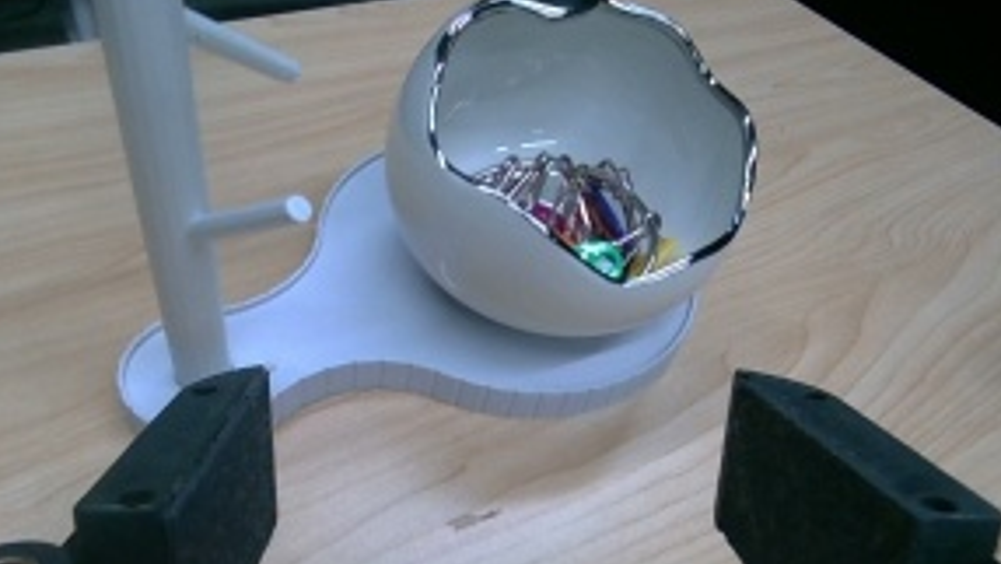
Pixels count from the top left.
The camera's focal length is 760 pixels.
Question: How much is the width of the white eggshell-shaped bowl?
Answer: Around 120 millimeters, I'd say.

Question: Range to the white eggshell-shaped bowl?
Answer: That's 316 millimeters.

